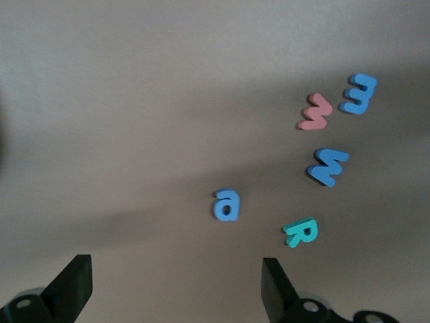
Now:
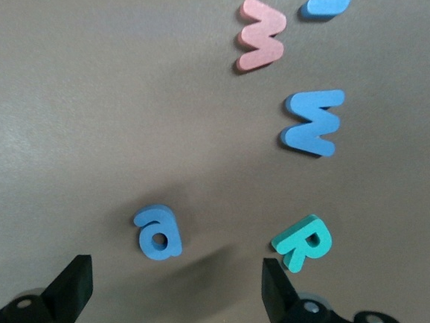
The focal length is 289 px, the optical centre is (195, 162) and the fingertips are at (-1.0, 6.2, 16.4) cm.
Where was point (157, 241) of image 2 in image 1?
[225, 210]
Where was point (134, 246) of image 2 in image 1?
[209, 209]
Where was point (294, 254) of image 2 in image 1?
[295, 237]
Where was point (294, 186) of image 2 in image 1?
[306, 198]
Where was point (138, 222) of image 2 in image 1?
[218, 196]
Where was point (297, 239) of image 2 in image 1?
[298, 228]
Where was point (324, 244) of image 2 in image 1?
[313, 235]
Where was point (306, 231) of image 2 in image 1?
[305, 225]
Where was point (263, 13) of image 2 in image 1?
[322, 102]
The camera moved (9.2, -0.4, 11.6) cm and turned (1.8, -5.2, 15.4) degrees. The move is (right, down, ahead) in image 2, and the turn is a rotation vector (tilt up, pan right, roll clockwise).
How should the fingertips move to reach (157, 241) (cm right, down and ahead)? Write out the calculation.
Match in image 1: (225, 210)
Lens distortion: small
Without the rotation = (225, 210) rotated by (-1.8, 5.2, -15.4) degrees = (265, 207)
Disparity in x = 265 - 157 = 108 px
Pixels from centre = 265 - 195 = 70 px
Depth = (focal length · move right - pixels from centre · move ahead) / disparity = (289 · 9.2 - 70 · 11.6) / 108 = (2658.8 - 812) / 108 = 1846.8 / 108 = 17.1 cm
Right of the camera = (x - centre x) · depth / focal length = (157 - 195) · 17.1 / 289 = -2.2 cm
Down from the camera = (y - centre y) · depth / focal length = (241 - 162) · 17.1 / 289 = 4.7 cm
From the fingertips = (right, down, depth) - fingertips = (-2.2, 4.7, 17.1) - (-1.0, 6.2, 16.4) = (-1.2, -1.5, 0.7) cm
Is that point where the fingertips would close? maybe
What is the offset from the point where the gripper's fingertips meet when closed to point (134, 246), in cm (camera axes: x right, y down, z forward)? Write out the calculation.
Match in image 1: (209, 209)
Lens distortion: small
Without the rotation = (209, 209) rotated by (-1.8, 5.2, -15.4) degrees = (249, 210)
Disparity in x = 249 - 134 = 115 px
Pixels from centre = 249 - 195 = 54 px
Depth = (focal length · move right - pixels from centre · move ahead) / disparity = (289 · 9.2 - 54 · 11.6) / 115 = (2658.8 - 626.4) / 115 = 2032.4 / 115 = 17.7 cm
Right of the camera = (x - centre x) · depth / focal length = (134 - 195) · 17.7 / 289 = -3.7 cm
Down from the camera = (y - centre y) · depth / focal length = (246 - 162) · 17.7 / 289 = 5.1 cm
From the fingertips = (right, down, depth) - fingertips = (-3.7, 5.1, 17.7) - (-1.0, 6.2, 16.4) = (-2.7, -1.1, 1.3) cm
Is that point where the fingertips would close? maybe
